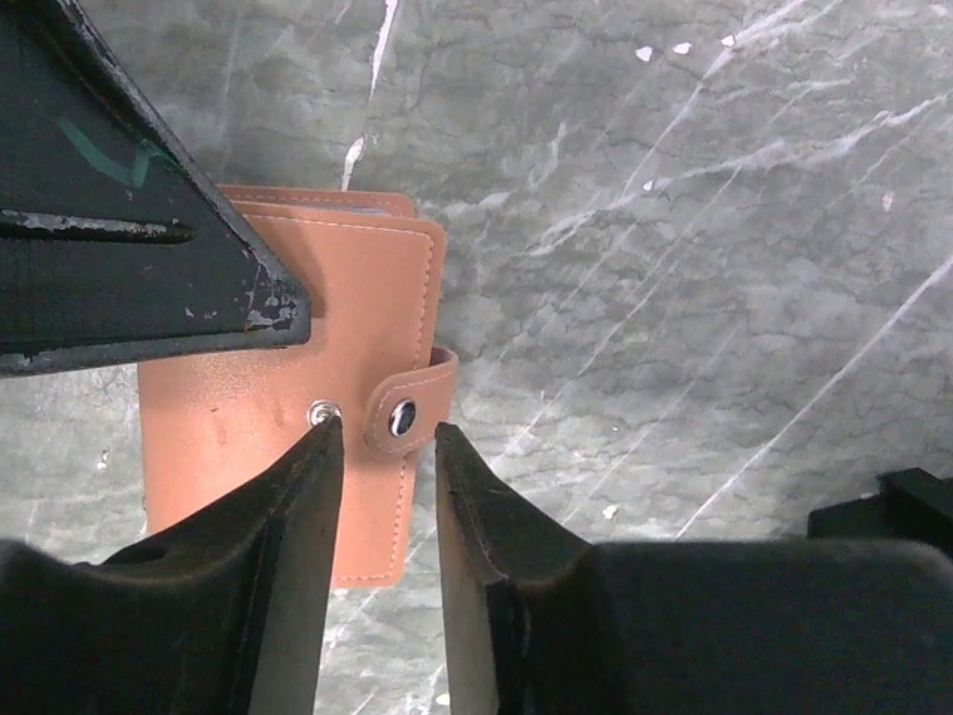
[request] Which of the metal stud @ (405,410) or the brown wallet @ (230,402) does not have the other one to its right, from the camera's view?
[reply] The metal stud
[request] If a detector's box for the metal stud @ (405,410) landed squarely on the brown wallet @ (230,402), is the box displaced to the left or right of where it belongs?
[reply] Left
